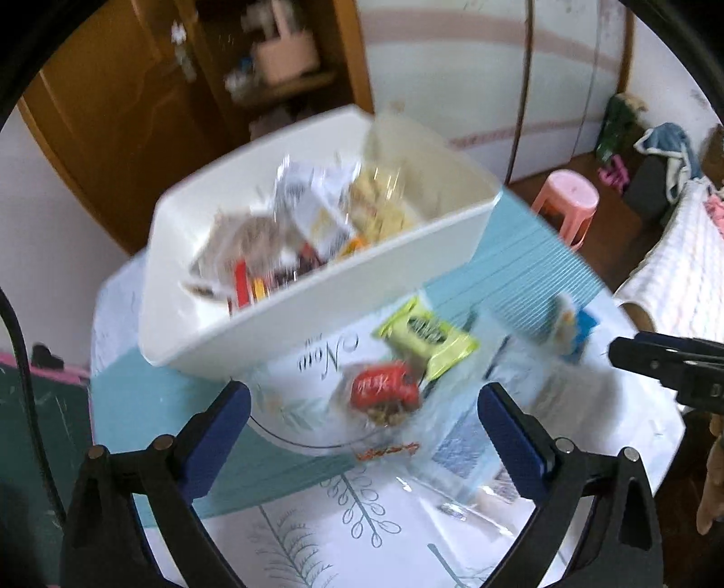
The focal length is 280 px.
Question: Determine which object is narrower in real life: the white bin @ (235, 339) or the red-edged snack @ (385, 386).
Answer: the red-edged snack

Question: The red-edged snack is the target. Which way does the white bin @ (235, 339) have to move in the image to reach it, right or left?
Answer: right

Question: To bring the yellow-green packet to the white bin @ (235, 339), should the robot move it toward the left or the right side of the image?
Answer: left

